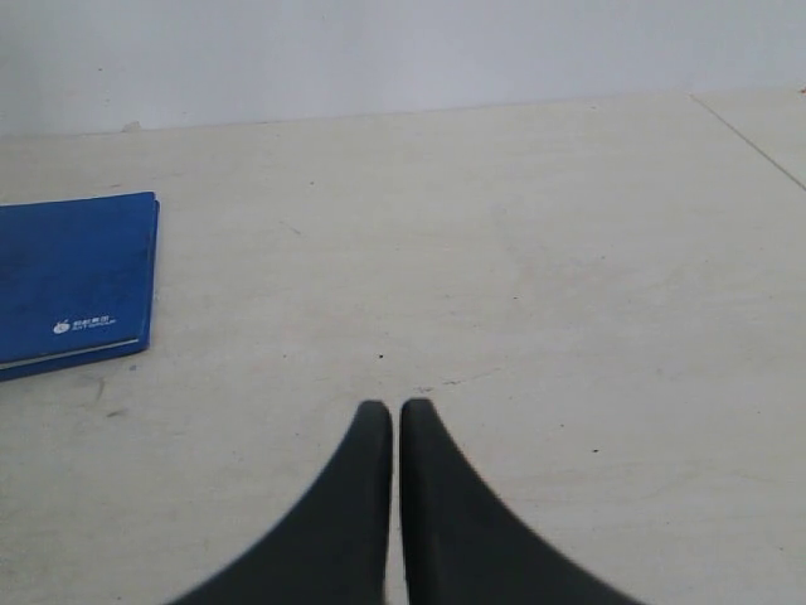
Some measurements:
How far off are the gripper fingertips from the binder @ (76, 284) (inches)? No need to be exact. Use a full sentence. Measured from the fingertips, the binder @ (76, 284) is 14 inches away.
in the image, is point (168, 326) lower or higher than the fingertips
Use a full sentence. Point (168, 326) is higher in the image.
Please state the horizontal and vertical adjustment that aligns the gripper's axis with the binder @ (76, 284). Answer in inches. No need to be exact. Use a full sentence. To line the gripper up with the binder @ (76, 284) in its own frame, it should move 8 inches left and 3 inches down.
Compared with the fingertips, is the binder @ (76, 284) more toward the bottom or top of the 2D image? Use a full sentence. The binder @ (76, 284) is closer to the top edge than the fingertips.
